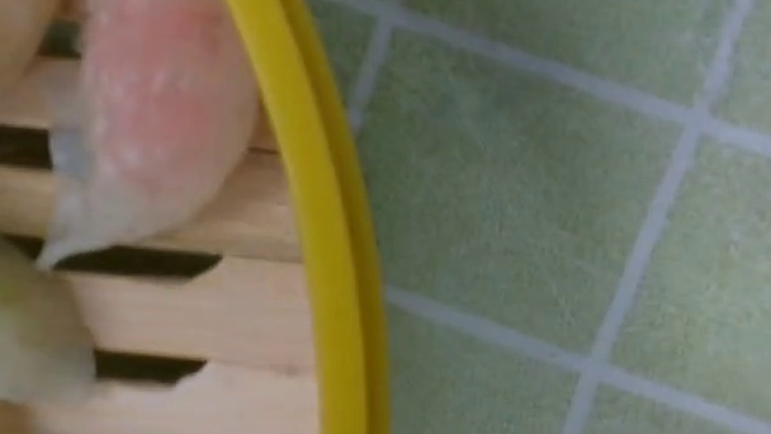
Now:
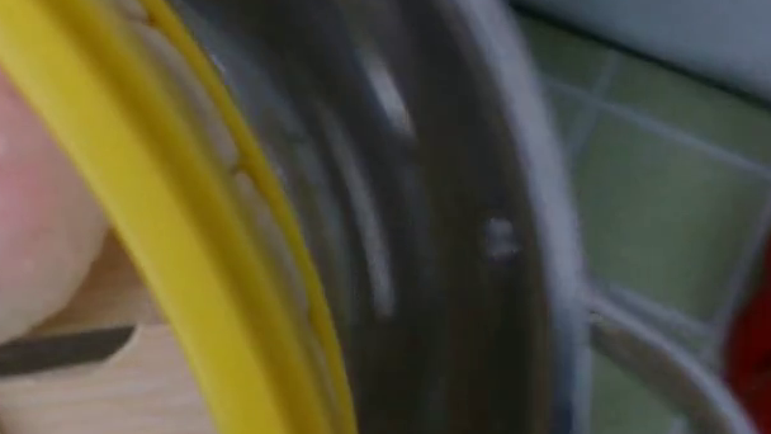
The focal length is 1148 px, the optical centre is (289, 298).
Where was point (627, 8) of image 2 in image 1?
out of view
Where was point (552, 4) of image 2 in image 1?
out of view
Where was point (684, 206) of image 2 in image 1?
out of view
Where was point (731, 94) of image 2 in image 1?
out of view
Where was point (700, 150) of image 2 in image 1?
out of view
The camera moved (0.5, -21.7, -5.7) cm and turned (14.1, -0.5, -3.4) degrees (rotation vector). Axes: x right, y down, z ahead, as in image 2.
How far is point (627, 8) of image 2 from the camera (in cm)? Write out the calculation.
In image 1: out of view, so can't triangulate
Estimated depth: about 26.7 cm
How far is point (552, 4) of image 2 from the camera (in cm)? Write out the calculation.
In image 1: out of view, so can't triangulate
Estimated depth: about 27.8 cm
